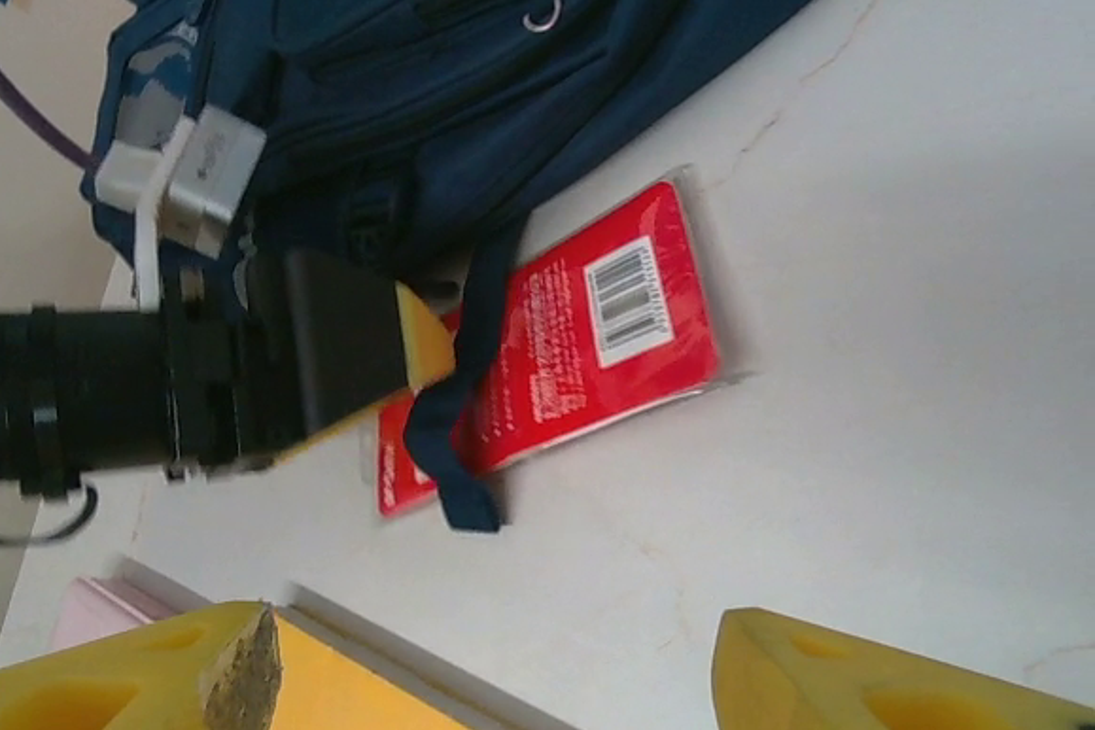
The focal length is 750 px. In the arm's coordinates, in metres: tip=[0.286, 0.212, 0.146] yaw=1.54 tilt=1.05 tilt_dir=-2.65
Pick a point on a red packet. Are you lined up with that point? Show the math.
Red packet: at (575, 347)
Going straight down, the gripper lands at: (842, 660)
Gap right in the image: about -0.071 m
Gap up in the image: about 0.104 m
Image right, in the arm's axes = (cos(yaw), sin(yaw)) = (cos(1.54), sin(1.54)) = (0.031, 1.000)
Image up, in the arm's axes = (-sin(yaw), cos(yaw)) = (-1.000, 0.031)
Move = gap right * image right + gap up * image up = -0.071 * (0.031, 1.000) + 0.104 * (-1.000, 0.031) = (-0.106, -0.068) m
New position = tip + move = (0.286, 0.212) + (-0.106, -0.068) = (0.180, 0.144) m
Length of the move = sqrt((-0.106)^2 + (-0.068)^2) = 0.126 m
Lined up (within 0.02 m)? 0.126 >= 0.02, so no
